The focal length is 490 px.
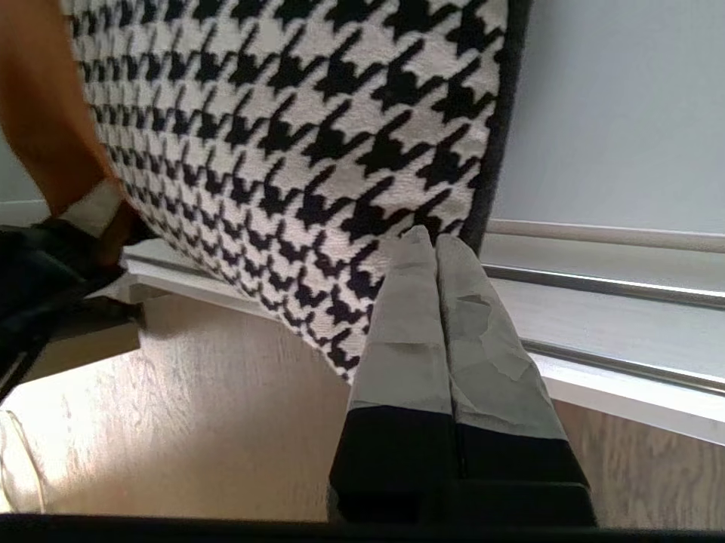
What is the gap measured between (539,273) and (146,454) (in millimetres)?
795

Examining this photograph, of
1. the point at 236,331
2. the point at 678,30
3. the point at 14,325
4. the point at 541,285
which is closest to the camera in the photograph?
the point at 678,30

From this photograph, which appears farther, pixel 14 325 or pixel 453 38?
pixel 14 325

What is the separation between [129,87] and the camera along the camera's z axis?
0.229m

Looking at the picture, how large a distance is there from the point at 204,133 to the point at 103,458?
998mm

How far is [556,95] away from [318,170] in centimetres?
13.0

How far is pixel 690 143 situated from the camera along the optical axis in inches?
7.79

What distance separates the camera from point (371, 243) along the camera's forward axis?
17.2cm

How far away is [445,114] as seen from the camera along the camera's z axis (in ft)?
0.509

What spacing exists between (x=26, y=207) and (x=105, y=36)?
0.343m

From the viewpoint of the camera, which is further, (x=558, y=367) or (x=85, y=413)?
(x=85, y=413)

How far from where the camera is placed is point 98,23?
230 millimetres

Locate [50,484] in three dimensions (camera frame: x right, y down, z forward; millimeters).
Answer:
(-804, 553, 1288)

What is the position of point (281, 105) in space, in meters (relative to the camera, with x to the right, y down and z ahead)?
(-0.028, -0.059, 0.174)

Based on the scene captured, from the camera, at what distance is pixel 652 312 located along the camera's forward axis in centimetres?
23.0

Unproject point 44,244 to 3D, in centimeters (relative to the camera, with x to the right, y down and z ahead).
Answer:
(-21.8, -1.8, 34.4)

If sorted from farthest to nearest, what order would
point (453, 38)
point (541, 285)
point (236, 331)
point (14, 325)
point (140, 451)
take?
point (140, 451), point (236, 331), point (14, 325), point (541, 285), point (453, 38)

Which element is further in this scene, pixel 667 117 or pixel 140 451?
pixel 140 451

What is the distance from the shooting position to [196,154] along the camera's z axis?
0.210 m

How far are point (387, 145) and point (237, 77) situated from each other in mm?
65

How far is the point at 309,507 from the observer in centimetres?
56.4

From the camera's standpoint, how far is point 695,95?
19.2cm

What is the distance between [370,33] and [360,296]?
8.9 cm
